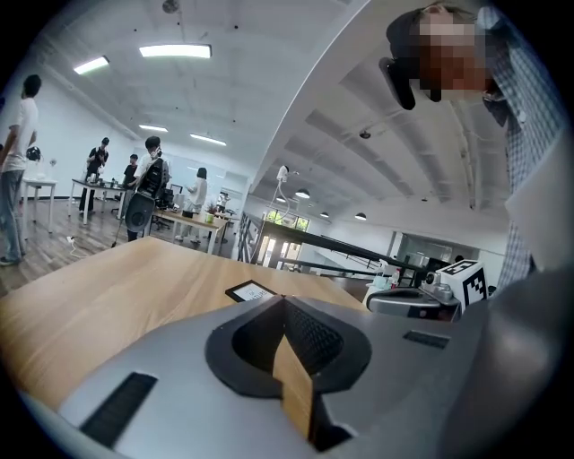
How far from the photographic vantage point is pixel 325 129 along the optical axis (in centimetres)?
280.9

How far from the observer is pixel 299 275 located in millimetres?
816

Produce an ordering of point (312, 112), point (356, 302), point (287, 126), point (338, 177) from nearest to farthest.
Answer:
point (356, 302) < point (287, 126) < point (312, 112) < point (338, 177)

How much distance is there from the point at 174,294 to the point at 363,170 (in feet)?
16.53

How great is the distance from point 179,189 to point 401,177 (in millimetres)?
6808

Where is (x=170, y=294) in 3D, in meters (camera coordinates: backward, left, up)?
(-0.296, 0.322, -0.185)

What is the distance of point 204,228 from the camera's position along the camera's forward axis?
57.95 inches

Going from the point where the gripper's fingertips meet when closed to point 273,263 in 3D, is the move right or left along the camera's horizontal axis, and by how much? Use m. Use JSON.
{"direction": "left", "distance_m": 0.091}

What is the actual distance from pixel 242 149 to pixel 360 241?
5.91 m

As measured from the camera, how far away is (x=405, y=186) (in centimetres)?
360.8

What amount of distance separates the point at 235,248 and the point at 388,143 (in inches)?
181.25

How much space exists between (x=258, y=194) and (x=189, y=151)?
11.582 ft

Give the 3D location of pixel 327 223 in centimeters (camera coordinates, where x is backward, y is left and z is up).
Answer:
(-634.2, -208.7, 28.9)

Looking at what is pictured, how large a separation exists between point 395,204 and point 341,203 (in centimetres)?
244.5

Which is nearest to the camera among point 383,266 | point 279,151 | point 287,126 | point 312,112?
point 383,266

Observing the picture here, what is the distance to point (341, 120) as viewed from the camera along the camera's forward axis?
7.963ft

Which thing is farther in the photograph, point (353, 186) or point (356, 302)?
point (353, 186)

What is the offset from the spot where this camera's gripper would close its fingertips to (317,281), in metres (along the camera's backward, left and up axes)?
(-0.691, -0.195, -0.267)

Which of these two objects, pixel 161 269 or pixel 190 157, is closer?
pixel 161 269

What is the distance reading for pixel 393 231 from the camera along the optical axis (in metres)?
4.41

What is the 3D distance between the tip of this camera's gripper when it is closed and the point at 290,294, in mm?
490

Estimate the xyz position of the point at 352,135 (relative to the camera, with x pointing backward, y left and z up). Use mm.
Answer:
(-2701, -1638, 2282)

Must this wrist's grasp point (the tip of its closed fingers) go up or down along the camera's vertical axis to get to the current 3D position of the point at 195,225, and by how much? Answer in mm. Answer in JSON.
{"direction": "up", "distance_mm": 103}

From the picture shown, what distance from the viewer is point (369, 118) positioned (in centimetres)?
202.4

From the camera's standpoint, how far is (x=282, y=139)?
1748 mm

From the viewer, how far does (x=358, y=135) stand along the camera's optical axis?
104.05 inches
